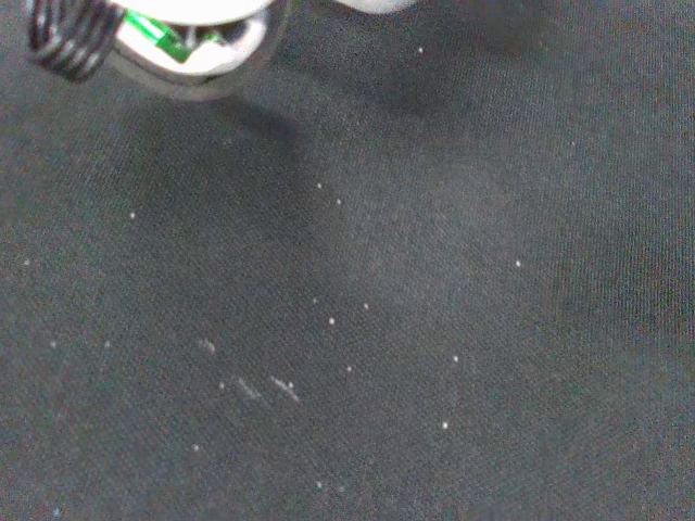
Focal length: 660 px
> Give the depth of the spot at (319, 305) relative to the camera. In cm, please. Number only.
11.9
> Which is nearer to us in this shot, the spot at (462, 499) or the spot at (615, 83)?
spot at (462, 499)
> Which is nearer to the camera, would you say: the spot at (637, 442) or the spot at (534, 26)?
spot at (637, 442)
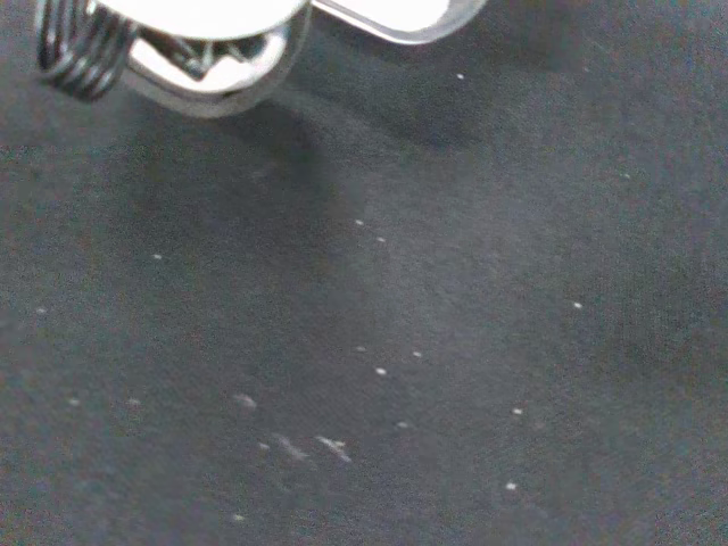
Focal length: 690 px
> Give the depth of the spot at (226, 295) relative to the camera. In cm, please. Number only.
11.1
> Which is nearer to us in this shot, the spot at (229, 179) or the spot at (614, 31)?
spot at (229, 179)
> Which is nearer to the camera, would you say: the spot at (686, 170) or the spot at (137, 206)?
spot at (137, 206)
